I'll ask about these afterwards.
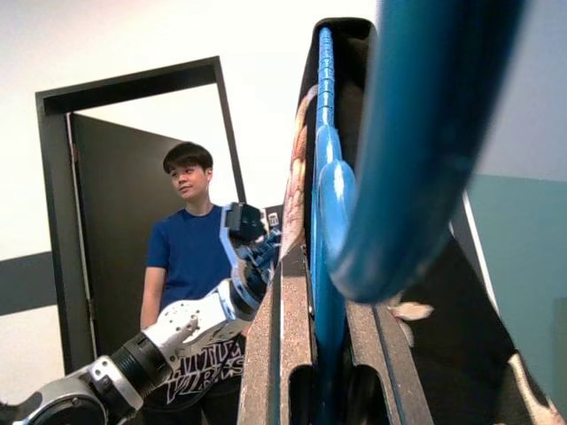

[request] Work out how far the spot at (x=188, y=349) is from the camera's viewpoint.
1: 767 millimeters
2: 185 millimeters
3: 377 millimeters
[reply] 3
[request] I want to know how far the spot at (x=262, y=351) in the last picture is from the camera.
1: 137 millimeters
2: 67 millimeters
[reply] 2
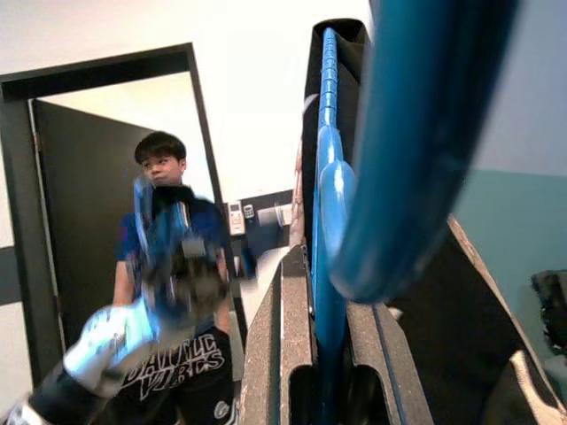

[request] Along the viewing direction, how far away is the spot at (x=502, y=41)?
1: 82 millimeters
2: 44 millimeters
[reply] 2
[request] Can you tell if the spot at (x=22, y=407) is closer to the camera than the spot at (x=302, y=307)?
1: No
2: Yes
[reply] 1
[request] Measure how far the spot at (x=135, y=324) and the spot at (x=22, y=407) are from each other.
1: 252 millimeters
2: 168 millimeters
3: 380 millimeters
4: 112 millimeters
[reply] 4
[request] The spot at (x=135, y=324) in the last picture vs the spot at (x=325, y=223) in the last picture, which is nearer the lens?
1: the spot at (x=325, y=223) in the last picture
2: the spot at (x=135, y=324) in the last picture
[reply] 1
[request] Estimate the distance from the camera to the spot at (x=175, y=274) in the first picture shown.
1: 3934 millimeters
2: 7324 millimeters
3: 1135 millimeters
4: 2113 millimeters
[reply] 3
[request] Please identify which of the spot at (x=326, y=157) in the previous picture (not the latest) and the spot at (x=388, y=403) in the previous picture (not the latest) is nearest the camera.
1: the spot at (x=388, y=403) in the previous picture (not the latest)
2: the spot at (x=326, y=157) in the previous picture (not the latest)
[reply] 1
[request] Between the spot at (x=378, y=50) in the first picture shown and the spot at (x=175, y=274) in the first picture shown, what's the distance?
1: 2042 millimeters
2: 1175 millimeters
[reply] 2
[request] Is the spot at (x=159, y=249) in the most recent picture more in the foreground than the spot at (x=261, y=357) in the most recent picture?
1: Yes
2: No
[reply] 2
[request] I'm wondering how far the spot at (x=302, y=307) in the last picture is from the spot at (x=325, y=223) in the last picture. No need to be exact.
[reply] 22 millimeters
